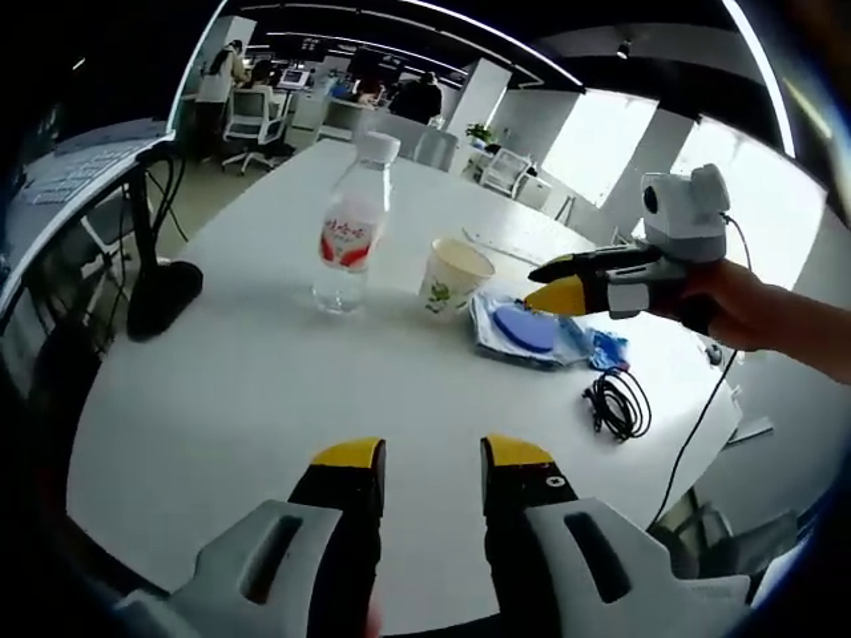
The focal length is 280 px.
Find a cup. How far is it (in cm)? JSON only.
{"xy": [447, 265], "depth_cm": 27.5}
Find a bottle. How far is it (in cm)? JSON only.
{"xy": [359, 209], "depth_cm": 20.1}
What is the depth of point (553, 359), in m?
0.343
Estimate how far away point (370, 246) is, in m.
0.225
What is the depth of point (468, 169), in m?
3.215
